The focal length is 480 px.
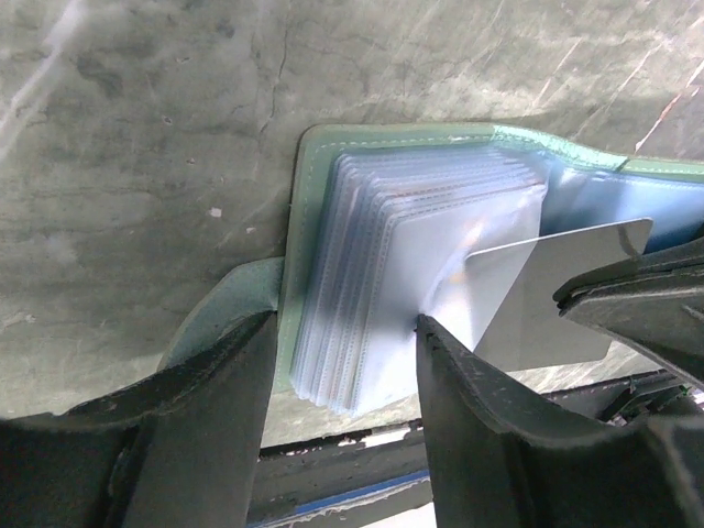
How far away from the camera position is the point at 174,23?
0.087 m

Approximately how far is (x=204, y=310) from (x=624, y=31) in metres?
0.146

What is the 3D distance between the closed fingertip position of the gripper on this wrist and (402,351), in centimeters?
2.0

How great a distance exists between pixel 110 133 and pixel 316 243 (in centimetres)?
5.7

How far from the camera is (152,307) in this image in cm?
12.9

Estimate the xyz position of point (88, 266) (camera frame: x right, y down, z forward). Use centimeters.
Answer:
(-6.2, 0.1, 11.2)

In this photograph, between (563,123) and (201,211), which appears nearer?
(201,211)

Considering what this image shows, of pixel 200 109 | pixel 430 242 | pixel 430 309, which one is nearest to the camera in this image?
pixel 200 109

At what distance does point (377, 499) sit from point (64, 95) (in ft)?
0.958

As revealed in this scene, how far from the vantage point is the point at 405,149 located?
4.94 inches

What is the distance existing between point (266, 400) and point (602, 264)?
0.382ft

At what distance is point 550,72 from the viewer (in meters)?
0.133

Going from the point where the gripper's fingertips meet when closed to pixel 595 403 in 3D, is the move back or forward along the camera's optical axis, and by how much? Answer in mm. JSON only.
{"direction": "forward", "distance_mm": 257}

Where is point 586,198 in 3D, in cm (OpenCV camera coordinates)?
(7.5, -2.1, 14.9)

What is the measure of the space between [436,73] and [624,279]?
3.62 inches

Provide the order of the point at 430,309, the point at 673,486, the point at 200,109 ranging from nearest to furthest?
the point at 673,486
the point at 200,109
the point at 430,309

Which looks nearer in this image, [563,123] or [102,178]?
[102,178]

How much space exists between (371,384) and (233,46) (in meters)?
0.105

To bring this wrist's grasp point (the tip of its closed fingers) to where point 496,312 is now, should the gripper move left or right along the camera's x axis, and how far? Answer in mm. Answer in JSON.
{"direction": "right", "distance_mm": 52}

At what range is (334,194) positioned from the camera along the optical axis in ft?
0.393

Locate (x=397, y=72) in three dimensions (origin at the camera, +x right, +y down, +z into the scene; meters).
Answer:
(0.011, -0.046, 0.113)

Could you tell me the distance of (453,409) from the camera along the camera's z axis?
0.274 feet

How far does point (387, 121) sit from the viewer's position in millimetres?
121

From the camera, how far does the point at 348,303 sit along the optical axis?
13.1cm

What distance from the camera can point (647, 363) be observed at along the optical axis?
0.398 meters

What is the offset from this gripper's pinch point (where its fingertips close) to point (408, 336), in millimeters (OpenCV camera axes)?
(20, 4, -2)

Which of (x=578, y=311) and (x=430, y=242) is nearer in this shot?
(x=430, y=242)
